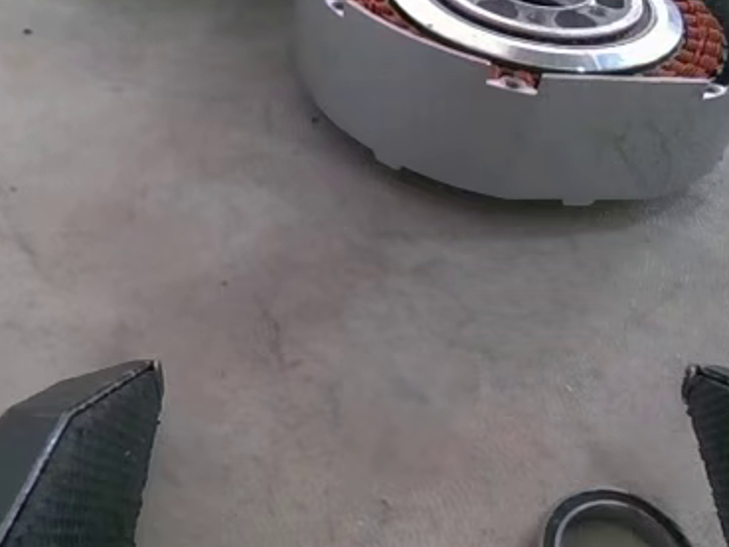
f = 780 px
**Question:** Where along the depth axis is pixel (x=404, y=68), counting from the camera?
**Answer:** Somewhere near 13.5 cm.

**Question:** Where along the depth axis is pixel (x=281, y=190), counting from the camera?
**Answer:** Somewhere near 14.5 cm.

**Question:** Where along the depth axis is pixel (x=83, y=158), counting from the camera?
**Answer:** Somewhere near 14.5 cm.

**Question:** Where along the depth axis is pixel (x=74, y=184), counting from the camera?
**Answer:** Somewhere near 13.9 cm.

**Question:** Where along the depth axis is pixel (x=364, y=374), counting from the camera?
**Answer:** Somewhere near 11.7 cm.

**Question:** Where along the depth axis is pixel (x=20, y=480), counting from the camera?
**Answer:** Somewhere near 6.5 cm.

